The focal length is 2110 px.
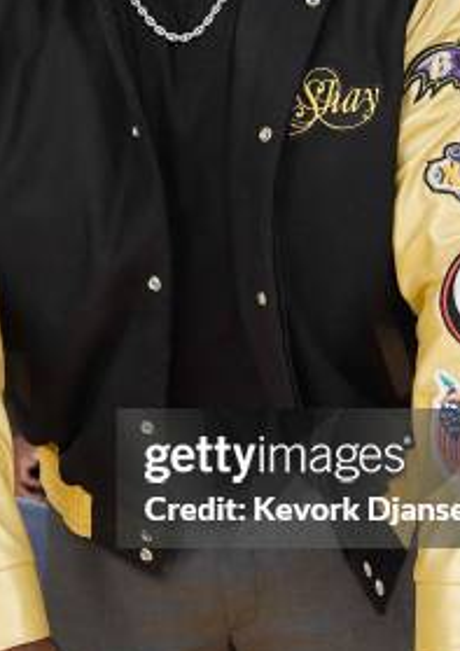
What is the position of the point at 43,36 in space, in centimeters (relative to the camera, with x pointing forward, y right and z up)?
(213, -19, 29)

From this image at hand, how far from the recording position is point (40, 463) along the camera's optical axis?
7.53 ft

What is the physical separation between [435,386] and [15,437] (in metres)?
0.66

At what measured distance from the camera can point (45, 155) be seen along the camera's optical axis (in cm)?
211

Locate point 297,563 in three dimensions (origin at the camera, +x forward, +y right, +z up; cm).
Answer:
(211, 7, -24)

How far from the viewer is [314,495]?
215 centimetres

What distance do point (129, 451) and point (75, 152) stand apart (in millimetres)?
307

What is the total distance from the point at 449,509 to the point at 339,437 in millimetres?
175

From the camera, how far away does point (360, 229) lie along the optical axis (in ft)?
6.86

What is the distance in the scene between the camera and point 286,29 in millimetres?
2112

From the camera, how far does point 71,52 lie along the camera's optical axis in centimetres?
212

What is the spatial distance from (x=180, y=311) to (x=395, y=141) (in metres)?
0.28

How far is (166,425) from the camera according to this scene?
2.13 metres

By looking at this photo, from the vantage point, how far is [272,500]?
214cm

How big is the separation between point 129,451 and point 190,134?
1.07ft

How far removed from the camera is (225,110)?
211 cm

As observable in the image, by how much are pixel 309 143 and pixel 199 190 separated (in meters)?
0.12

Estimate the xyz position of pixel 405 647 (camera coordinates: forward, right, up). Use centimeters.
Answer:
(214, 18, -32)
